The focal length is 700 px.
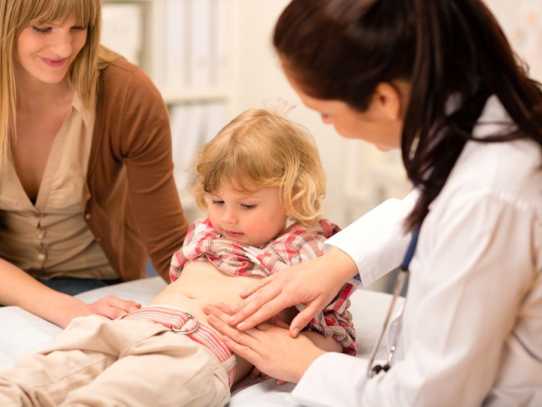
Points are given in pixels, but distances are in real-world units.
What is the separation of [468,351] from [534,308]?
0.12 metres

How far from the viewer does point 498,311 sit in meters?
0.97

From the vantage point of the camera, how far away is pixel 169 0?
325cm

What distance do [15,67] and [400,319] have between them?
1.10m

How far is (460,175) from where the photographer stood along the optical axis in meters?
0.98

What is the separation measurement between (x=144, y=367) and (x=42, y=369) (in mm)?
169

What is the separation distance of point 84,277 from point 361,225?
3.00ft

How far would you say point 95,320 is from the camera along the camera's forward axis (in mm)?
1248

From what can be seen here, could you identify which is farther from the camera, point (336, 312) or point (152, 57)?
point (152, 57)

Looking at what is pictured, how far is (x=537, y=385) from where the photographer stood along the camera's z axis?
1.03 metres

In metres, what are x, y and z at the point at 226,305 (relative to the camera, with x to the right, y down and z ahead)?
(-0.09, 0.20, 1.41)

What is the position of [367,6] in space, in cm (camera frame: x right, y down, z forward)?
(13, -27, 97)

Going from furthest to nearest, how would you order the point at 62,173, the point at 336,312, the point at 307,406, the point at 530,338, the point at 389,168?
the point at 389,168 > the point at 62,173 > the point at 336,312 > the point at 307,406 > the point at 530,338

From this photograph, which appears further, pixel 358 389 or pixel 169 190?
pixel 169 190

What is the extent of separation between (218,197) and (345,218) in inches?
80.6

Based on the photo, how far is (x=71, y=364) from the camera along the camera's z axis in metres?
1.21

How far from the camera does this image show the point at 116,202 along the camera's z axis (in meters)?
2.01

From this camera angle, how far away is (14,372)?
3.79ft

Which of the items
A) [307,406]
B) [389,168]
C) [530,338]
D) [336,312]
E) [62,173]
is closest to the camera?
[530,338]

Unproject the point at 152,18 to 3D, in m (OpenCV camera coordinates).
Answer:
(-0.55, -0.86, 3.29)

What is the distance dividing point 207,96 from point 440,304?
2.76 metres

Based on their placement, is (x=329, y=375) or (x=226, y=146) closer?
(x=329, y=375)

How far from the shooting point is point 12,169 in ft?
5.83
